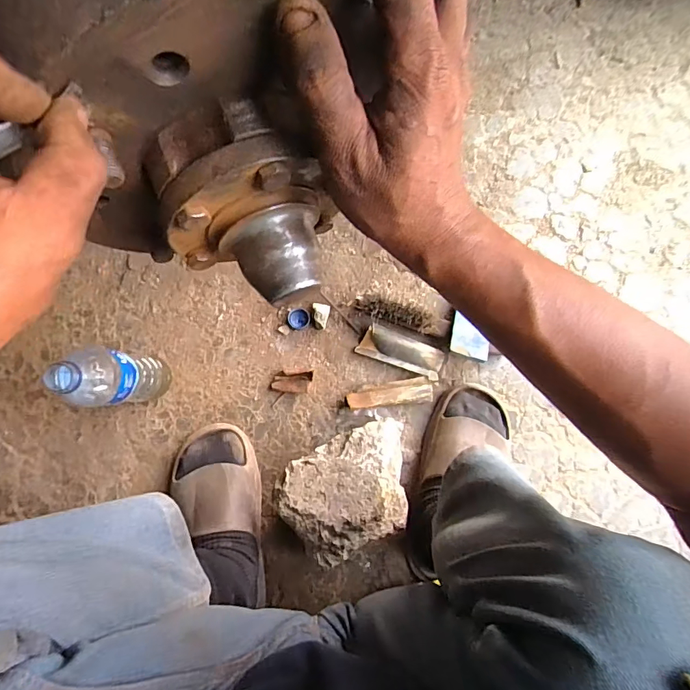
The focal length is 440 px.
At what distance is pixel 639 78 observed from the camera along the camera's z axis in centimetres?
69.2

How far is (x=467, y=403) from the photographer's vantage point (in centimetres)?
62.3

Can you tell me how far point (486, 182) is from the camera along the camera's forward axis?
0.689m

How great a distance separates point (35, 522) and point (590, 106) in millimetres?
891

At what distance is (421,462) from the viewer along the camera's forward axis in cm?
63.1

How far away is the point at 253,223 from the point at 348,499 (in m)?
0.406

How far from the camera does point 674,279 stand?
67.3 centimetres

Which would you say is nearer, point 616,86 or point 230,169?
point 230,169

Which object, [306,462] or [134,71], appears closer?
[134,71]

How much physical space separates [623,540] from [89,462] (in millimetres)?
667

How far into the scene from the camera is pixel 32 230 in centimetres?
15.0

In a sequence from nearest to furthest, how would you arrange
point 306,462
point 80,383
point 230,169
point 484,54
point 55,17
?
point 55,17 → point 230,169 → point 80,383 → point 306,462 → point 484,54

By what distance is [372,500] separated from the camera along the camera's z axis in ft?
1.785

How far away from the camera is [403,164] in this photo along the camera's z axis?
0.196 meters

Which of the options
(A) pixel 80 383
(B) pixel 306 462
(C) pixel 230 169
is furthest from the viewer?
(B) pixel 306 462

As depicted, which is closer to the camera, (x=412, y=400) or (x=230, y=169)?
(x=230, y=169)

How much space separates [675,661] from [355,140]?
249mm

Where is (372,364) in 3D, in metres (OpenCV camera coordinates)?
(0.044, 0.031, 0.670)

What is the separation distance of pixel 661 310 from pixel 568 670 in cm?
66.4

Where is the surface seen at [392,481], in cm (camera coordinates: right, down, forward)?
(6.3, 18.0, 56.6)

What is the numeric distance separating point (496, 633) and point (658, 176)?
743 millimetres

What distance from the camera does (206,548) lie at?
528 millimetres

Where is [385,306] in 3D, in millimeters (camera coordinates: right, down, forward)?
(60, -55, 634)
